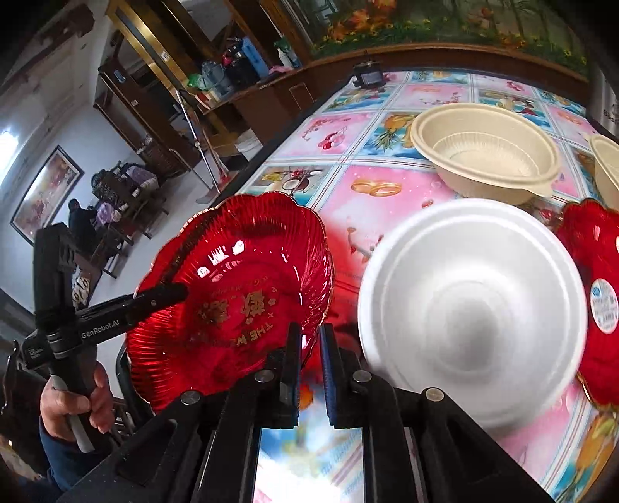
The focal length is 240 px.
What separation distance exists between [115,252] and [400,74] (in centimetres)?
381.3

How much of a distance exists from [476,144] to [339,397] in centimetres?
29.1

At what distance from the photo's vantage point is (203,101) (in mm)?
1454

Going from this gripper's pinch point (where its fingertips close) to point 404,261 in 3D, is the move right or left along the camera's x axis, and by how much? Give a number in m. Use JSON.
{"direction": "right", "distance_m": 0.057}

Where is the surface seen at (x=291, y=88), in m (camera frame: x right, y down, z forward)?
(-0.089, -1.073, 1.123)

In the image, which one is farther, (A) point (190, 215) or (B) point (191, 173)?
(B) point (191, 173)

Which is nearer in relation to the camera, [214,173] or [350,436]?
[350,436]

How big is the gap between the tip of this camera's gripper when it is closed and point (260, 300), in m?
0.08

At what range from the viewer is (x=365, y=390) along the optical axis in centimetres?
7.0

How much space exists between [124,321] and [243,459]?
142mm

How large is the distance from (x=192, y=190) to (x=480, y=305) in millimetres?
3043

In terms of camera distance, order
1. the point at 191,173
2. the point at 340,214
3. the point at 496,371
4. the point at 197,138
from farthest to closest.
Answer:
the point at 191,173, the point at 197,138, the point at 340,214, the point at 496,371

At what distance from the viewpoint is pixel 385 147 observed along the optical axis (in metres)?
0.26

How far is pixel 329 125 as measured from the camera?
349 millimetres

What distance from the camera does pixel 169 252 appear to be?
0.20 metres

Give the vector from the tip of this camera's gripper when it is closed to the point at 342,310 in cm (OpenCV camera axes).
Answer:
(2.6, -0.4, 4.6)

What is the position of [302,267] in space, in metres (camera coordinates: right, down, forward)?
(-0.003, 0.000, 0.185)

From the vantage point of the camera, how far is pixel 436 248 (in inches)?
5.41

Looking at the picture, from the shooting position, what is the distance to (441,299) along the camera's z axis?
0.14 metres

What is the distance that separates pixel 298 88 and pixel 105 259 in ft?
11.48

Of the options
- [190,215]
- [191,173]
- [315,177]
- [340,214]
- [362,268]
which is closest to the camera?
[362,268]

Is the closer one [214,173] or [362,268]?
[362,268]

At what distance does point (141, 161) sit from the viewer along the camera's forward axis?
10.518ft

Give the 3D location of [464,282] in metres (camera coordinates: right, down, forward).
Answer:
(0.107, 0.010, 0.136)

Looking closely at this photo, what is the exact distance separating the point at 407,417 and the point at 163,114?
397.2 centimetres

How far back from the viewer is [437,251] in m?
0.14

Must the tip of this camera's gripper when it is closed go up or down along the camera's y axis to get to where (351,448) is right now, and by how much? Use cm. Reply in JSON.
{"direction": "down", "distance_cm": 7.9}
